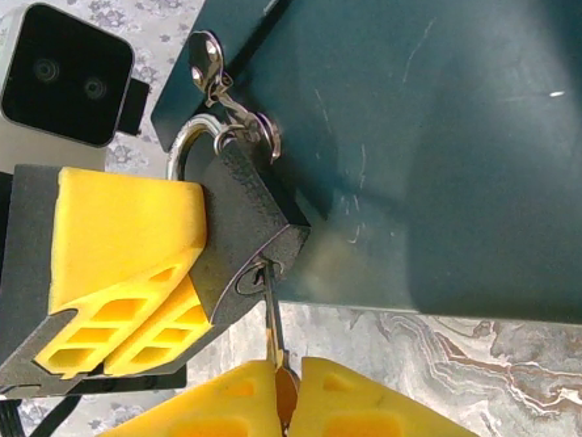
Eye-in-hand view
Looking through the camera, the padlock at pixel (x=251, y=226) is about 4.2 inches away.
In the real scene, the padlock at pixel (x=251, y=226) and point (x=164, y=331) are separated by 1.9 inches, point to point.
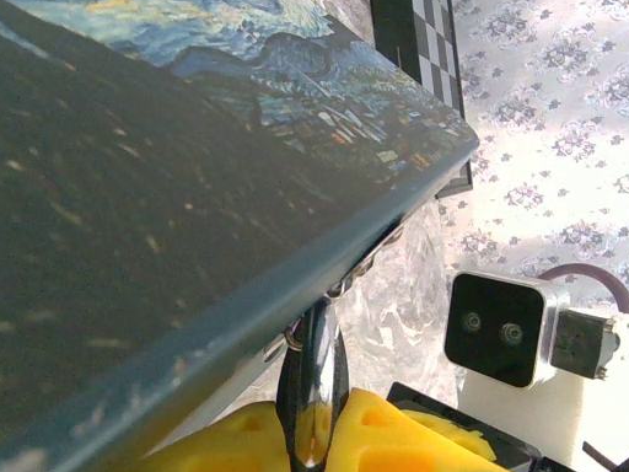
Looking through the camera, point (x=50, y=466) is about 1.5 inches away.
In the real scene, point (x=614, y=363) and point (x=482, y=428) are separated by 2.3 inches, point to point.
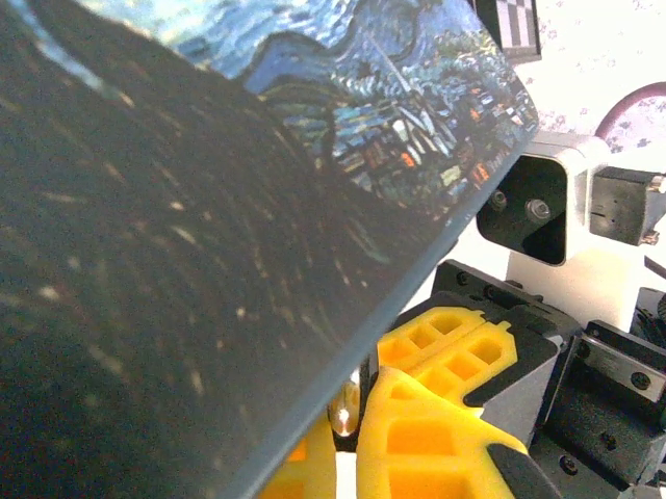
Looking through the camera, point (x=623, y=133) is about 21.9 inches away.
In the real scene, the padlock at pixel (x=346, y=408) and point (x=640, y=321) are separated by 7.2 inches, point to point.
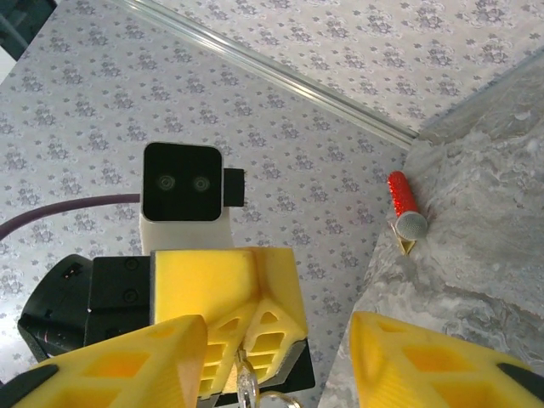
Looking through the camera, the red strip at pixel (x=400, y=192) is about 26.6 inches away.
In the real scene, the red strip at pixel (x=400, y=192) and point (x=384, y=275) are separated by 6.8 inches, point to point.
